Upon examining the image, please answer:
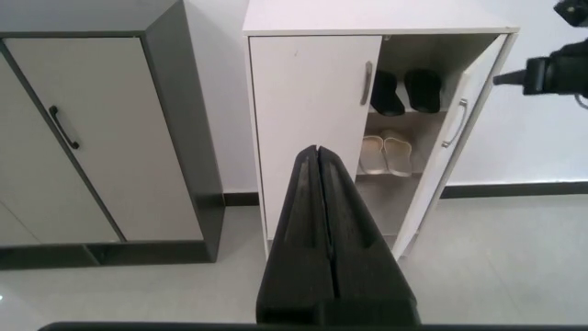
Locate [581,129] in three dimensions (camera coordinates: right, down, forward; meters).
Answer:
(1.024, -0.144, 1.046)

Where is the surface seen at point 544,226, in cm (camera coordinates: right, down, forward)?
(95.1, 21.7, 111.3)

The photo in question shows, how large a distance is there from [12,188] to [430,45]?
1.139 m

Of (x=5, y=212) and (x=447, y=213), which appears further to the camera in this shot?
(x=447, y=213)

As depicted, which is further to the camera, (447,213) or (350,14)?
(447,213)

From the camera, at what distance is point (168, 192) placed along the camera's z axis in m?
0.766

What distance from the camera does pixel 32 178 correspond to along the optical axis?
716 mm

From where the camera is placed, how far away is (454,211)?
116.3 cm

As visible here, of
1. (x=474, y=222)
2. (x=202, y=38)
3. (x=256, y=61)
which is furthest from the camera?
(x=474, y=222)

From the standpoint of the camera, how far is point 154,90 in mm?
593

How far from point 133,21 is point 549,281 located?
138.7 centimetres

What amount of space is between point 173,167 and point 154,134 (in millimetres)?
96

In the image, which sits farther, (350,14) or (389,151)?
(389,151)

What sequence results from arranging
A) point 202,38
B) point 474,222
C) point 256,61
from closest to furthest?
point 256,61, point 202,38, point 474,222

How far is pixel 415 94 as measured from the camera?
72.8 cm

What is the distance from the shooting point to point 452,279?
3.143 ft

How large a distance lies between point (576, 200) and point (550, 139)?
0.356 meters

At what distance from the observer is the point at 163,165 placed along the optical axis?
2.326ft

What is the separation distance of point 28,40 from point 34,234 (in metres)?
0.598

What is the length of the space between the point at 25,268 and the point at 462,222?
1.534 meters

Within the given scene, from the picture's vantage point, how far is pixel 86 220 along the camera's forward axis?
0.815 meters

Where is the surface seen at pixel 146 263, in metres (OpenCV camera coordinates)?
(-0.488, 0.311, 0.976)

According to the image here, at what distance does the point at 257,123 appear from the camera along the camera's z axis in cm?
67.4
